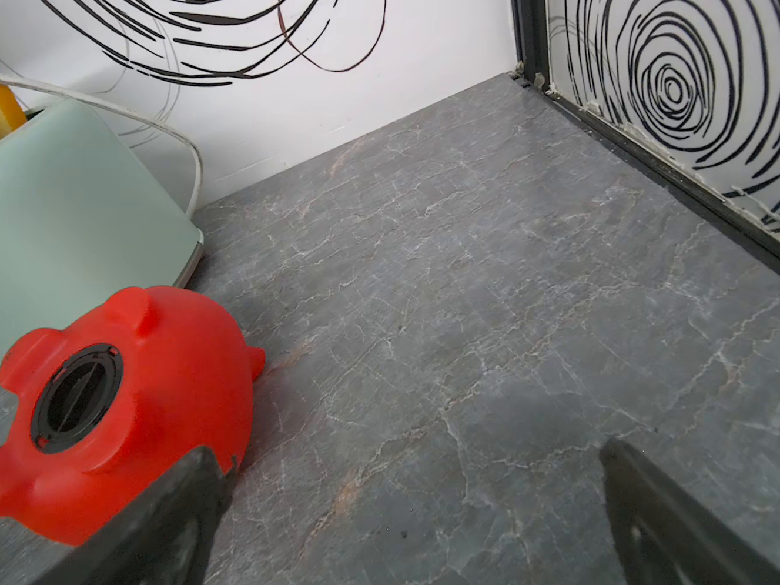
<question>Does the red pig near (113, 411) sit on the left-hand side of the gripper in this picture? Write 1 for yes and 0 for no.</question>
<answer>1</answer>
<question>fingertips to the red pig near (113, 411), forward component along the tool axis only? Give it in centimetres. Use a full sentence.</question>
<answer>Counting only the direction the gripper points, the red pig near (113, 411) is ahead of the jaw tips by 5 cm.</answer>
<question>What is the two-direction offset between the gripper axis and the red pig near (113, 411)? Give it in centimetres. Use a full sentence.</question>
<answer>The alignment correction needed for the red pig near (113, 411) in the tool frame is 12 cm to the left and 5 cm down.</answer>
